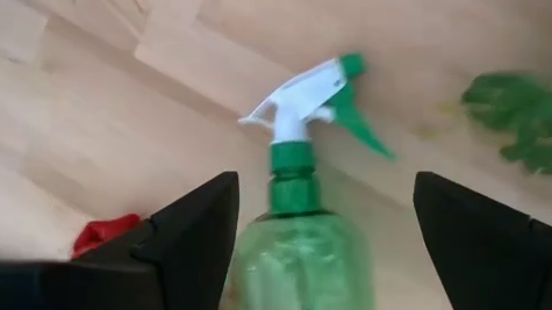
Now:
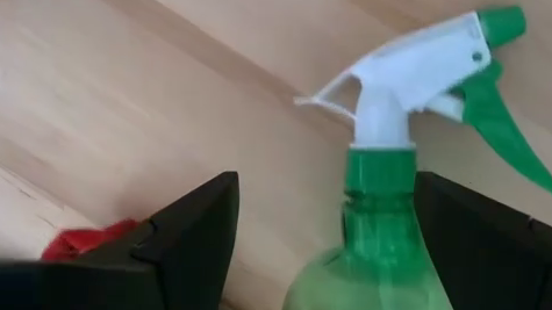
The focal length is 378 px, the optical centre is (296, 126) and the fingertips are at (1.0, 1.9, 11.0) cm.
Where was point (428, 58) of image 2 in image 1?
[312, 86]
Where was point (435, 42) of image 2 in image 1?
[315, 76]
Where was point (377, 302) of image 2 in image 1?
[293, 230]
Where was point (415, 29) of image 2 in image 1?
[304, 70]
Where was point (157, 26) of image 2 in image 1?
[154, 83]
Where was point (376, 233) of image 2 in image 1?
[289, 191]
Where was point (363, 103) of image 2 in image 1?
[278, 117]
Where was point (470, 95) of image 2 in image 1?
[337, 106]
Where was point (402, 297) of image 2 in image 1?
[310, 225]
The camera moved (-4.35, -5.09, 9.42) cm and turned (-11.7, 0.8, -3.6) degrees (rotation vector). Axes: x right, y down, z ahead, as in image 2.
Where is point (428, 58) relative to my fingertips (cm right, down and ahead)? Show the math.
Same point in image 1: (312, 86)
Lens distortion: small
Without the rotation = (312, 86) rotated by (11.7, -0.8, 3.6) degrees = (312, 6)
Disparity in x = 312 − 428 = -116 px
Pixels from centre = 312 − 296 = 16 px
Depth = (focal length × move right − pixels from centre × move ahead) / disparity = (378 × (-4.35) − 16 × 9.42) / (-116) = (-1644.3 − 150.72) / (-116) = -1795.02 / (-116) = 15.5 cm
Right of the camera = (x − centre x) × depth / focal length = (428 − 296) × 15.5 / 378 = 5.4 cm
Down from the camera = (y − centre y) × depth / focal length = (58 − 126) × 15.5 / 378 = -2.8 cm
From the fingertips = (right, down, depth) − fingertips = (5.4, -2.8, 15.5) − (1.0, 1.9, 11.0) = (4.4, -4.7, 4.5) cm
Is that point where the fingertips would close? no
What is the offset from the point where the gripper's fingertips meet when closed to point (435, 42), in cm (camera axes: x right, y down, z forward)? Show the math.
Same point in image 1: (315, 76)
Lens distortion: small
Without the rotation = (315, 76) rotated by (11.7, -0.8, 3.6) degrees = (316, -5)
Disparity in x = 316 − 435 = -119 px
Pixels from centre = 316 − 296 = 20 px
Depth = (focal length × move right − pixels from centre × move ahead) / disparity = (378 × (-4.35) − 20 × 9.42) / (-119) = (-1644.3 − 188.4) / (-119) = -1832.7 / (-119) = 15.4 cm
Right of the camera = (x − centre x) × depth / focal length = (435 − 296) × 15.4 / 378 = 5.7 cm
Down from the camera = (y − centre y) × depth / focal length = (42 − 126) × 15.4 / 378 = -3.4 cm
From the fingertips = (right, down, depth) − fingertips = (5.7, -3.4, 15.4) − (1.0, 1.9, 11.0) = (4.7, -5.3, 4.4) cm
Is that point where the fingertips would close? no
